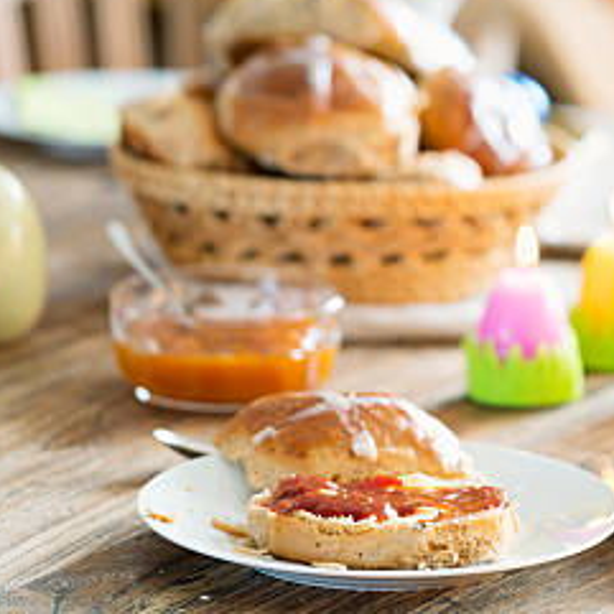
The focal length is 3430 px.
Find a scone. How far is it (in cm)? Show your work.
Position in the image: (383, 523)
Endpoints: (250, 518), (515, 526)
Span in the image = √((515 - 250)² + (526 - 518)²) = 265 px
Real span ≈ 10.3 cm
Distance from the camera = focal length · real span / span in the image = 3430 · 10.3 / 265 = 133.3 cm
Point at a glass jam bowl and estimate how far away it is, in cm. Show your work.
Position in the image: (222, 340)
Endpoints: (115, 342), (340, 335)
Span in the image = √((340 - 115)² + (342 - 335)²) = 225 px
Real span ≈ 10.1 cm
Distance from the camera = focal length · real span / span in the image = 3430 · 10.1 / 225 = 154.0 cm
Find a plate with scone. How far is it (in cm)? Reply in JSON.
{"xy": [373, 498], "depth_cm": 135.5}
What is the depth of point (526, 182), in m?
1.69
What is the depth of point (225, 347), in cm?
154.2
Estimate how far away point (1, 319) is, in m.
1.63
